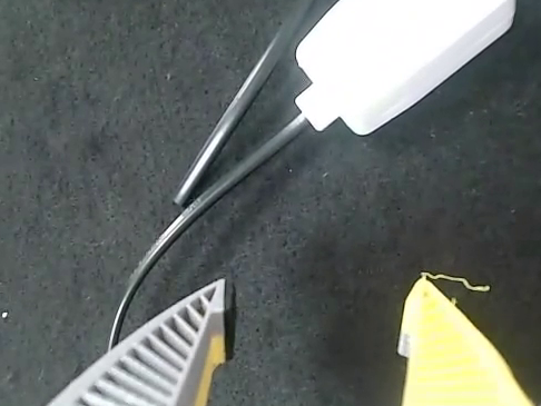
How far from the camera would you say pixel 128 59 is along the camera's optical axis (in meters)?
0.180

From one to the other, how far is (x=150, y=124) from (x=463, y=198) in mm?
102

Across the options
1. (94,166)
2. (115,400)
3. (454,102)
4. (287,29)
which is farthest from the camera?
(94,166)

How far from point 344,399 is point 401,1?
10.3 centimetres

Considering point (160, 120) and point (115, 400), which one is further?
point (160, 120)

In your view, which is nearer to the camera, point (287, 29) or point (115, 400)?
point (115, 400)

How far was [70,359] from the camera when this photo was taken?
168 mm

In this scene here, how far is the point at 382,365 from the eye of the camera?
132mm

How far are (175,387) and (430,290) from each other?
0.064 meters

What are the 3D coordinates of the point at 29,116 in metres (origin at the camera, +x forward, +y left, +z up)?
(0.194, 0.092, 0.033)

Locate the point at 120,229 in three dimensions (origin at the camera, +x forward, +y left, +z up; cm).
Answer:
(16.9, 5.1, -0.9)

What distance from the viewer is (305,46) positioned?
0.137 metres

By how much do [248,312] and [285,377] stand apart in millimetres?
21

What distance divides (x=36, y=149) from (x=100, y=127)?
0.030 m

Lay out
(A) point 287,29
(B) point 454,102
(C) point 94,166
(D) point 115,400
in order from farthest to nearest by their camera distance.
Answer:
1. (C) point 94,166
2. (A) point 287,29
3. (B) point 454,102
4. (D) point 115,400

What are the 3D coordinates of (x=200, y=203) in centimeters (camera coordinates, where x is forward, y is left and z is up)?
(15.7, 2.2, 0.0)

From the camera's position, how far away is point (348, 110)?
0.132 meters

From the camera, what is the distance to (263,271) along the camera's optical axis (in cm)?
14.8

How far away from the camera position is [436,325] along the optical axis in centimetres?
10.6

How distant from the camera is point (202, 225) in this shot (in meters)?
0.158

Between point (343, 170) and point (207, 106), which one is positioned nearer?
point (343, 170)

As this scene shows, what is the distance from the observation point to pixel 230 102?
0.161m

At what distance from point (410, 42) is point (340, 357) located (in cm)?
8.3
